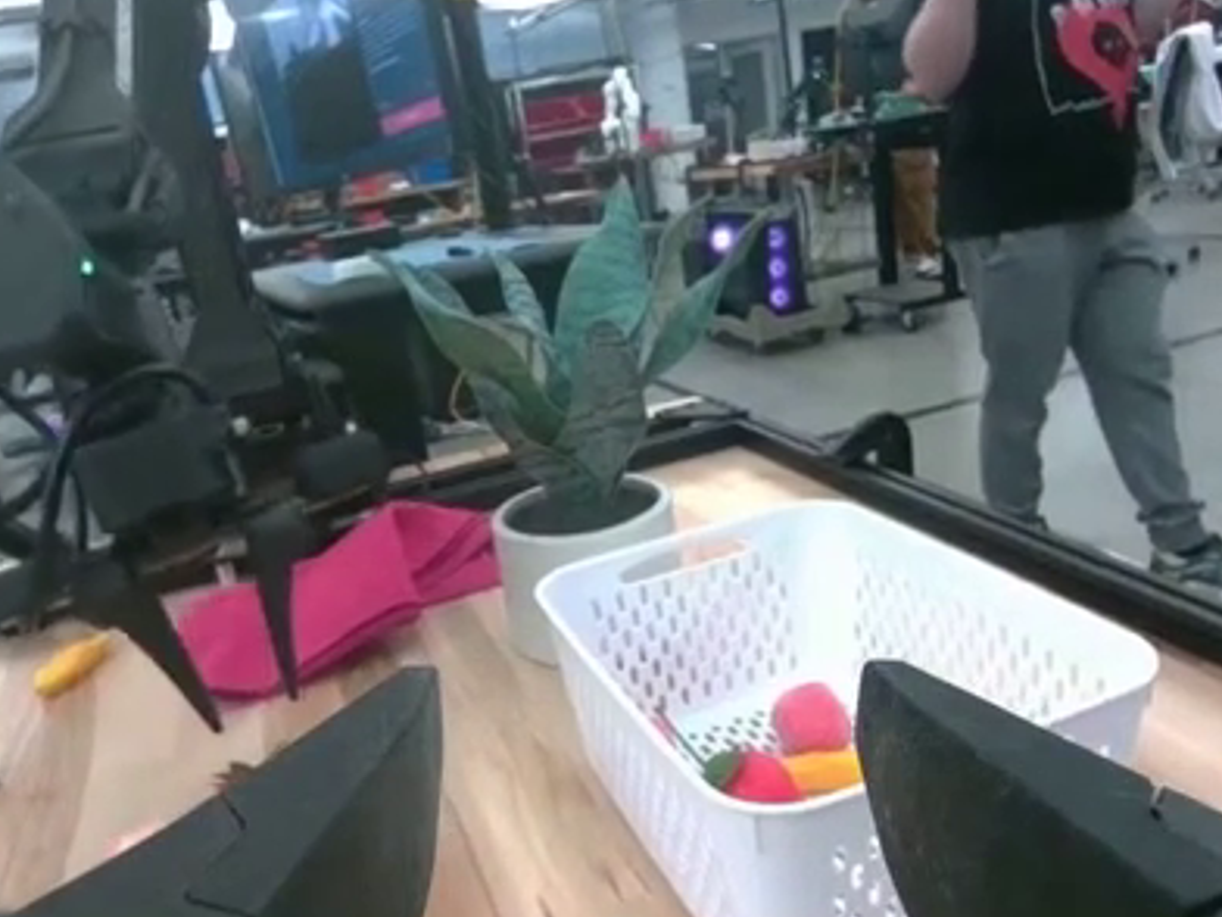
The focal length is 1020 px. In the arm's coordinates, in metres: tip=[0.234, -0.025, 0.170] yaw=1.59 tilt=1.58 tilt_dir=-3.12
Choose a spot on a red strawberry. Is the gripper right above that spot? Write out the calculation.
Red strawberry: at (812, 718)
Spot straight below the gripper: below the image
Gap right in the image ≈ 0.074 m
Gap up in the image ≈ 0.263 m
Image right, in the arm's axes = (cos(yaw), sin(yaw)) = (cos(1.59), sin(1.59)) = (-0.019, 1.000)
Image up, in the arm's axes = (-sin(yaw), cos(yaw)) = (-1.000, -0.019)
Move = gap right · image right + gap up · image up = 0.074 · (-0.019, 1.000) + 0.263 · (-1.000, -0.019) = (-0.264, 0.069) m
New position = tip + move = (0.234, -0.025) + (-0.264, 0.069) = (-0.030, 0.044) m
Distance to move = √((-0.264)² + 0.069²) = 0.273 m
Lined up (within 0.02 m)? 0.273 ≥ 0.02, so no
